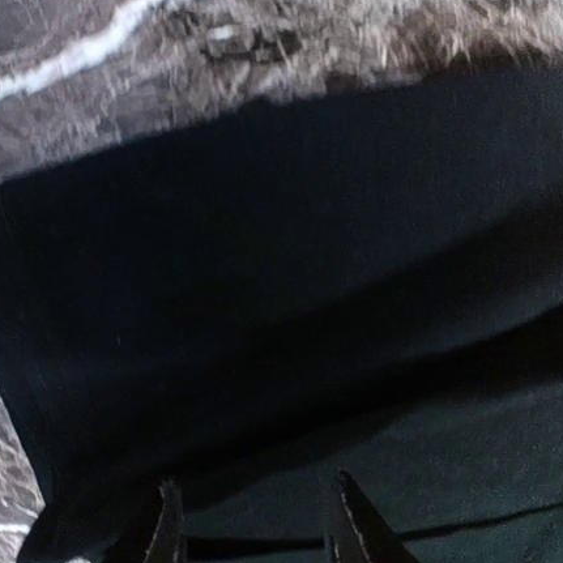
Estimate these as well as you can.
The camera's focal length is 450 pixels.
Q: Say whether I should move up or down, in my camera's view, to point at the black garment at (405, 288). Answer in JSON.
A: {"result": "up"}
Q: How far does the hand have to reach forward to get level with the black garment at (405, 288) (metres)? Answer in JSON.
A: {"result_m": 0.037}
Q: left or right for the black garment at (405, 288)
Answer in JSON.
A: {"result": "right"}
